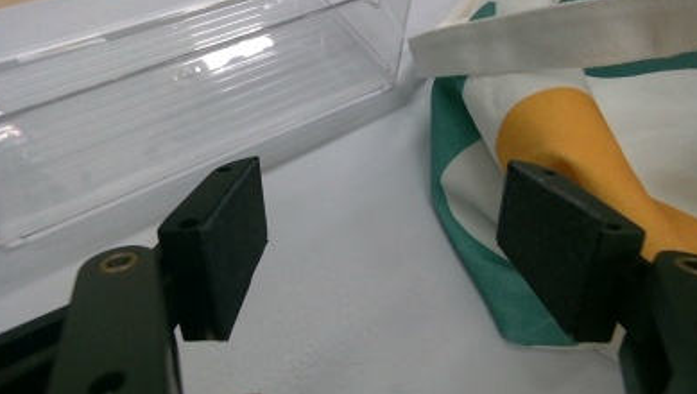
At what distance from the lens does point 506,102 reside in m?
0.16

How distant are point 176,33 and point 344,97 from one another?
14.2cm

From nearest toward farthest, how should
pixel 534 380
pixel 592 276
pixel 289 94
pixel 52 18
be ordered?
1. pixel 592 276
2. pixel 534 380
3. pixel 289 94
4. pixel 52 18

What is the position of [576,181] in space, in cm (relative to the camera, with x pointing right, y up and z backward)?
(7.8, 0.5, -13.1)

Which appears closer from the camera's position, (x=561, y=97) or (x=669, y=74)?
(x=561, y=97)

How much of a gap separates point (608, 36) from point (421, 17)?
203 millimetres

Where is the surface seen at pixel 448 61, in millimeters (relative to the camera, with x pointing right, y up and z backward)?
(51, 69, -196)

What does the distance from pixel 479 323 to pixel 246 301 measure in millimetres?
115

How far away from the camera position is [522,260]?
9.6cm

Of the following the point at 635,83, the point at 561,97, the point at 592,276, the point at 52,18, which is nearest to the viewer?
the point at 592,276

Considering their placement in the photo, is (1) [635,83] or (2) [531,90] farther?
(1) [635,83]

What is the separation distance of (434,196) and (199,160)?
0.14 m

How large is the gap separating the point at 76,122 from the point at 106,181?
5.4cm

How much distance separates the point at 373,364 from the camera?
18.0 cm

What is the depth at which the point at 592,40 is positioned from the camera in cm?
14.2

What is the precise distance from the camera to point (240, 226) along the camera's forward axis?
0.301 feet

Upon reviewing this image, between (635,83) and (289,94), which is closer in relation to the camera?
(635,83)

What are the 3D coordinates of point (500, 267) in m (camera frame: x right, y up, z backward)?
(0.078, -0.036, -0.196)

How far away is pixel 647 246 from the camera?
0.382 feet

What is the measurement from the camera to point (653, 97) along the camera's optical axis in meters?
0.19

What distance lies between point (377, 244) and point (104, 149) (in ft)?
0.56

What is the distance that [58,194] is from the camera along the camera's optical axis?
218mm

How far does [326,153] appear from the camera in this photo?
242 millimetres
